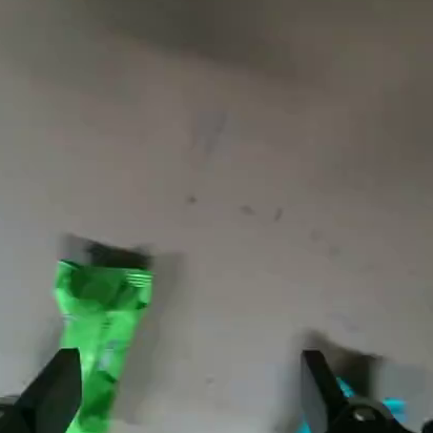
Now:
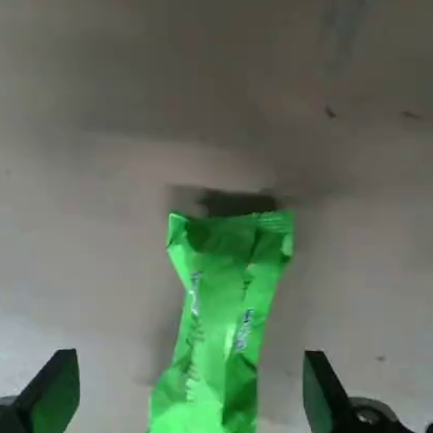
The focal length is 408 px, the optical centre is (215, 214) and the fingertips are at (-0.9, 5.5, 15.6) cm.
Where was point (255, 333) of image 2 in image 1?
[118, 356]
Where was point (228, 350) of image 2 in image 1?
[88, 371]
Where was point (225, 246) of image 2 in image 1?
[95, 294]
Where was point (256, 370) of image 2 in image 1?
[116, 383]
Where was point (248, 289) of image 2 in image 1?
[108, 328]
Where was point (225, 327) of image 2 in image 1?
[85, 355]
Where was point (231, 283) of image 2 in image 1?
[93, 324]
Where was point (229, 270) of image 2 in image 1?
[94, 314]
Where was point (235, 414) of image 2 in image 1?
[89, 417]
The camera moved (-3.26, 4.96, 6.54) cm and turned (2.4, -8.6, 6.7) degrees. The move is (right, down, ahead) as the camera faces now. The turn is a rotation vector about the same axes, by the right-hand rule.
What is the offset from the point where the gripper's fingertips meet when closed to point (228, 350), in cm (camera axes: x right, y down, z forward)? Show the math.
Match in image 1: (88, 371)
Lens distortion: small
With the camera's turn undone = (88, 371) rotated by (-2.4, 8.6, -6.7) degrees = (171, 396)
Disparity in x = 171 - 228 = -57 px
Pixels from centre = 171 - 215 = -44 px
Depth = (focal length × move right - pixels from centre × move ahead) / disparity = (408 × (-3.26) - (-44) × 6.54) / (-57) = (-1330.08 - (-287.76)) / (-57) = -1042.32 / (-57) = 18.3 cm
Right of the camera = (x - centre x) × depth / focal length = (228 - 215) × 18.3 / 408 = 0.6 cm
Down from the camera = (y - centre y) × depth / focal length = (350 - 214) × 18.3 / 408 = 6.1 cm
From the fingertips = (right, down, depth) - fingertips = (0.6, 6.1, 18.3) - (-0.9, 5.5, 15.6) = (1.5, 0.6, 2.7) cm
Between the fingers? no
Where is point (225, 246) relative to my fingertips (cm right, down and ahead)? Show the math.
Match in image 1: (95, 294)
Lens distortion: small
With the camera's turn undone = (95, 294) rotated by (-2.4, 8.6, -6.7) degrees = (169, 319)
Disparity in y = 319 - 246 = 73 px
Pixels from centre = 319 - 214 = 105 px
Depth = (focal length × move down - pixels from centre × move ahead) / disparity = (408 × 4.96 - 105 × 6.54) / 73 = (2023.68 - 686.7) / 73 = 1336.98 / 73 = 18.3 cm
Right of the camera = (x - centre x) × depth / focal length = (225 - 215) × 18.3 / 408 = 0.4 cm
Down from the camera = (y - centre y) × depth / focal length = (246 - 214) × 18.3 / 408 = 1.4 cm
From the fingertips = (right, down, depth) - fingertips = (0.4, 1.4, 18.3) - (-0.9, 5.5, 15.6) = (1.3, -4.1, 2.7) cm
Between the fingers? no
